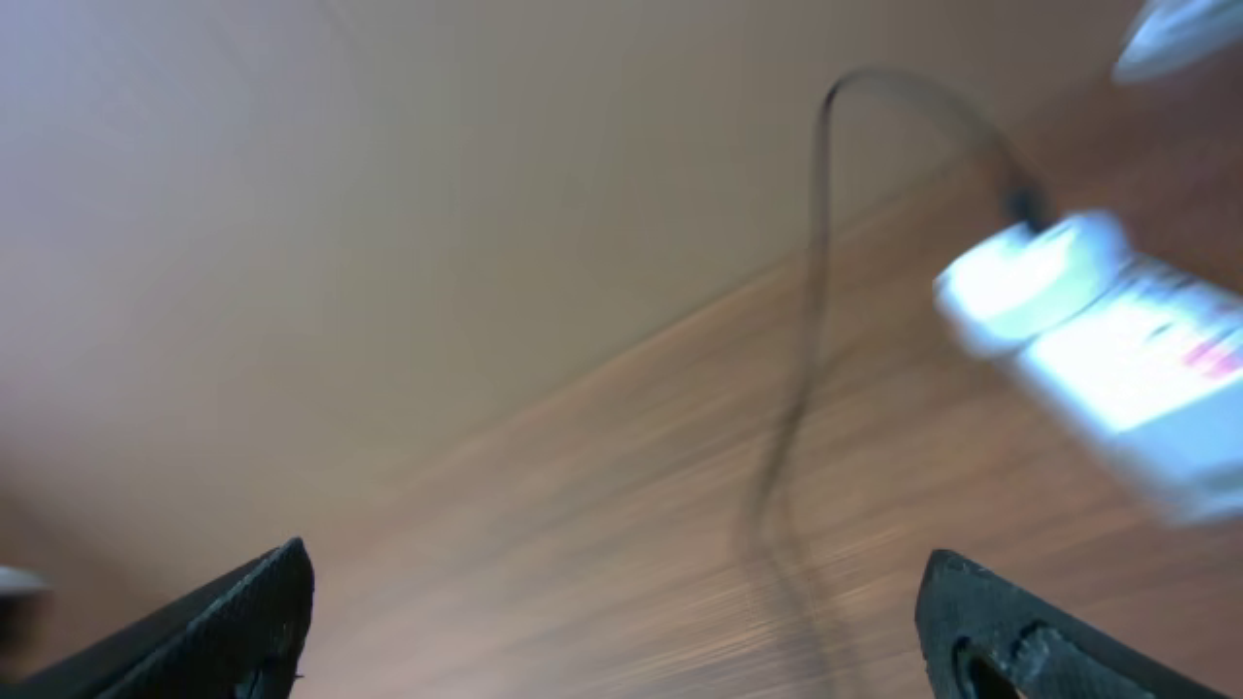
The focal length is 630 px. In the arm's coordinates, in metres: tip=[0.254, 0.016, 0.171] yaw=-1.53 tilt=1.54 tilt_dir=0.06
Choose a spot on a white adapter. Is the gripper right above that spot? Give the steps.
White adapter: at (1111, 331)
Going straight down, the gripper lands: below the image
Gap right in the image ≈ 0.161 m
Gap up in the image ≈ 0.182 m
Image right, in the arm's axes = (cos(yaw), sin(yaw)) = (cos(-1.53), sin(-1.53)) = (0.041, -0.999)
Image up, in the arm's axes = (-sin(yaw), cos(yaw)) = (0.999, 0.041)
Move = gap right × image right + gap up × image up = 0.161 × (0.041, -0.999) + 0.182 × (0.999, 0.041) = (0.188, -0.153) m
Target = tip + move = (0.254, 0.016) + (0.188, -0.153) = (0.442, -0.137) m
Length of the move = √(0.188² + (-0.153)²) = 0.242 m
Lined up (within 0.02 m)? 0.242 ≥ 0.02, so no
